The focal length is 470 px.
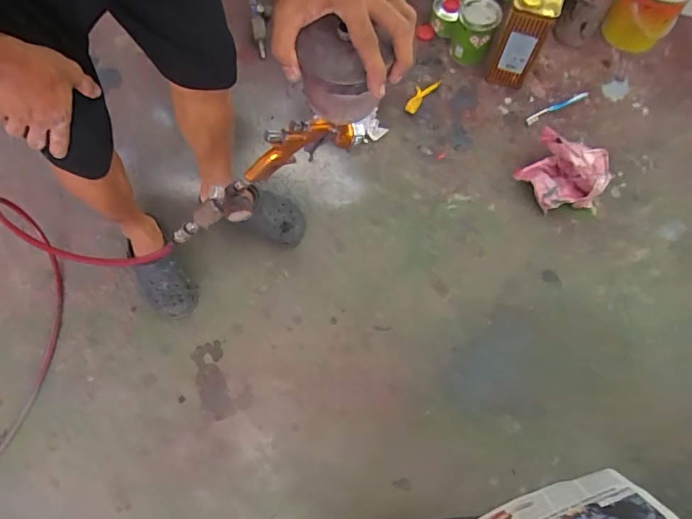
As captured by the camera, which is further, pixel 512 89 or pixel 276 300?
pixel 512 89

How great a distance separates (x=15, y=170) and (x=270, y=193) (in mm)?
714

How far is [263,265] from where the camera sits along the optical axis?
1.154 metres

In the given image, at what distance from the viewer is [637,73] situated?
1416mm

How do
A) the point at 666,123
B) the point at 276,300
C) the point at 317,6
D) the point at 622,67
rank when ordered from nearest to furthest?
the point at 317,6 < the point at 276,300 < the point at 666,123 < the point at 622,67

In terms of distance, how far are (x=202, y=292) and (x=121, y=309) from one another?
193 millimetres

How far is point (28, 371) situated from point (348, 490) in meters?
0.772

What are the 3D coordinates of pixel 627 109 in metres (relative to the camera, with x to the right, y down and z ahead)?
(0.820, -0.437, 1.373)

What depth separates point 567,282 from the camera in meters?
1.140

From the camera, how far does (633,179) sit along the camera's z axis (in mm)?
1280

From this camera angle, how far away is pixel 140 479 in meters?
0.998

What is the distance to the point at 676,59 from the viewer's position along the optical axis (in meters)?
1.433

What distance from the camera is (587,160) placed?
1.248 m

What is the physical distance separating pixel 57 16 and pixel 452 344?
923 millimetres

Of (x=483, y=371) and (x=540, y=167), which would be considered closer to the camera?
(x=483, y=371)

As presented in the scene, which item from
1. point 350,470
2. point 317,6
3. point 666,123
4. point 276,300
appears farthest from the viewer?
point 666,123

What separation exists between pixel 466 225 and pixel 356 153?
0.349 meters

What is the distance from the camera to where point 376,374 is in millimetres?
1065

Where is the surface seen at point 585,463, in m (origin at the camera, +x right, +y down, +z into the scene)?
(0.501, 0.427, 0.986)

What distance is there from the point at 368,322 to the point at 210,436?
42.7 cm

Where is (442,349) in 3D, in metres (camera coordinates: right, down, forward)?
(0.220, 0.204, 1.071)

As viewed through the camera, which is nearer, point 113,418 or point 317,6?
point 317,6

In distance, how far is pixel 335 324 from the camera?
110.6 cm
